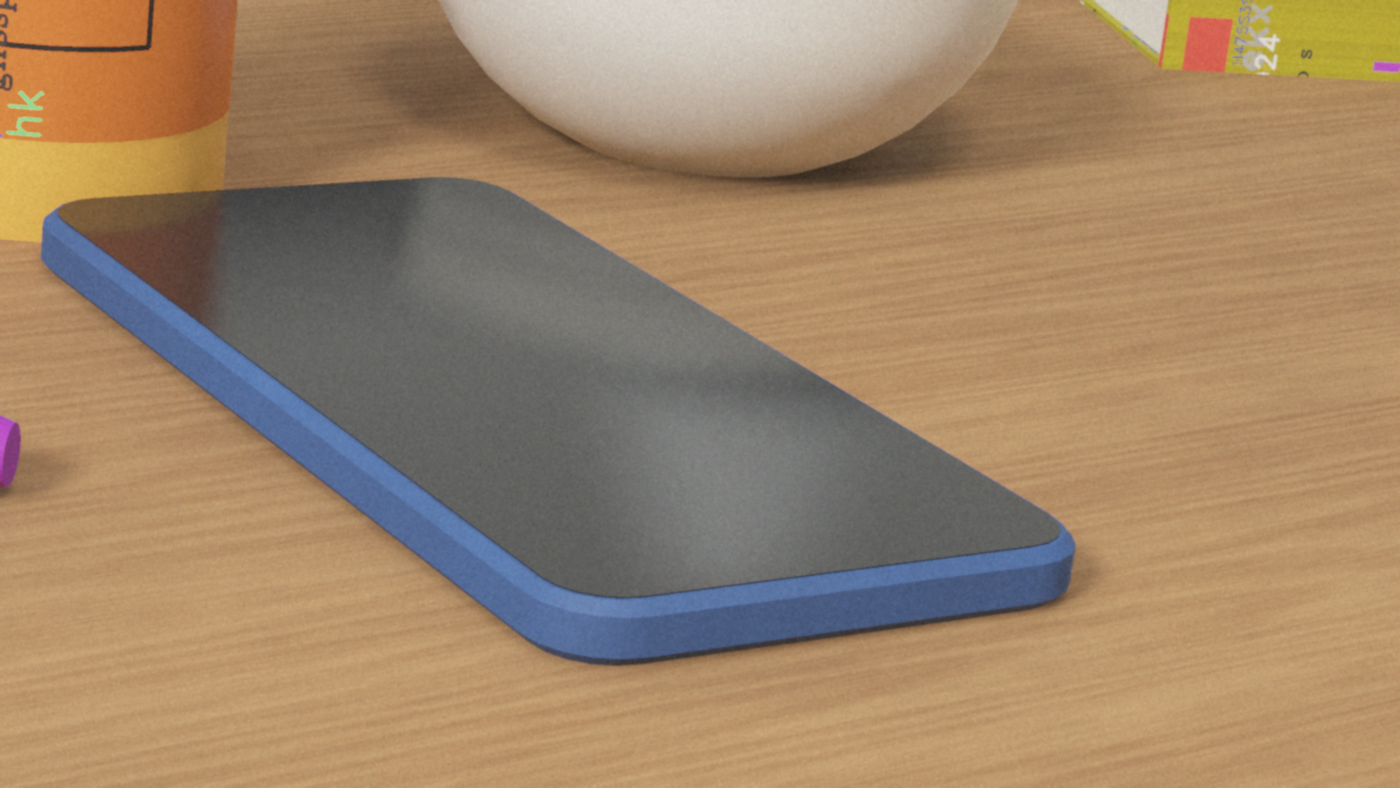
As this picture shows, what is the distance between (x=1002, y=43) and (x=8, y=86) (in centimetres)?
24.6

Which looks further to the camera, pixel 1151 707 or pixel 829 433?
pixel 829 433

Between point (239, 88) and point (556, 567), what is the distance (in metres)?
0.230

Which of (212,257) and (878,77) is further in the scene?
(878,77)

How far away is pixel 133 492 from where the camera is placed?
1.575 ft

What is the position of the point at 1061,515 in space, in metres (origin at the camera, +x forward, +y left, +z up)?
(0.509, -0.046, -0.016)

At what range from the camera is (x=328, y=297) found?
533 millimetres

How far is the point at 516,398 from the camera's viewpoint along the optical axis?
19.81 inches

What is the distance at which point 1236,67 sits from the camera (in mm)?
749

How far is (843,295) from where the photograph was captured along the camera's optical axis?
588 mm

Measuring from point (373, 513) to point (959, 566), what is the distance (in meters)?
0.071

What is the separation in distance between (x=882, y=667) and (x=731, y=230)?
17.0 cm

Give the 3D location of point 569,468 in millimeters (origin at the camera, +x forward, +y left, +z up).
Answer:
(481, 16, -9)

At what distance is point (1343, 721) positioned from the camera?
454mm

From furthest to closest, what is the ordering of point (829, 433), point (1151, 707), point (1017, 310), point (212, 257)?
1. point (1017, 310)
2. point (212, 257)
3. point (829, 433)
4. point (1151, 707)

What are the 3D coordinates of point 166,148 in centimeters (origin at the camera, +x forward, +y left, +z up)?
(57.4, 7.7, 3.6)

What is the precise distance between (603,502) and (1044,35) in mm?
311

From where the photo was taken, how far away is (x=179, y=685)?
428mm

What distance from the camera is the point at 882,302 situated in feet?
1.926

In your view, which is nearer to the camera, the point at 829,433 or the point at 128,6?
the point at 829,433

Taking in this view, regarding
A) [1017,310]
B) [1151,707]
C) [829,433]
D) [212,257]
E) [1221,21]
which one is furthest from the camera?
[1221,21]

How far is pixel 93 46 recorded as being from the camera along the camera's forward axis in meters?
0.561

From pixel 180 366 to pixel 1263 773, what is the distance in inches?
6.31
